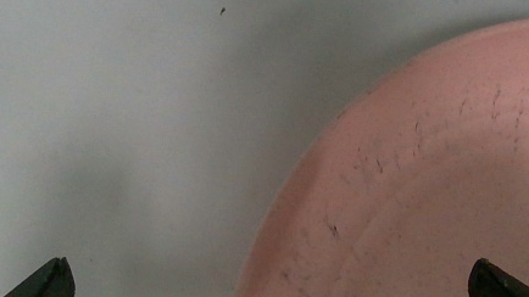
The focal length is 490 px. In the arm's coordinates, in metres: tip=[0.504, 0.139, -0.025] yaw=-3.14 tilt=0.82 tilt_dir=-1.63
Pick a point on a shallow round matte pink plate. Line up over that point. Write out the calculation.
Shallow round matte pink plate: at (469, 158)
Going straight down, the gripper lands at: (240, 273)
Gap right in the picture ≈ 0.076 m
Gap up in the picture ≈ 0.038 m
Picture right, in the arm's axes = (cos(yaw), sin(yaw)) = (cos(-3.14), sin(-3.14)) = (-1.000, -0.002)
Picture up, in the arm's axes = (-sin(yaw), cos(yaw)) = (0.002, -1.000)
Move = gap right × picture right + gap up × picture up = 0.076 × (-1.000, -0.002) + 0.038 × (0.002, -1.000) = (-0.076, -0.038) m
New position = tip + move = (0.504, 0.139) + (-0.076, -0.038) = (0.428, 0.101) m
Length of the move = √((-0.076)² + (-0.038)²) = 0.085 m
Already lined up (within 0.02 m)? 0.085 ≥ 0.02, so no
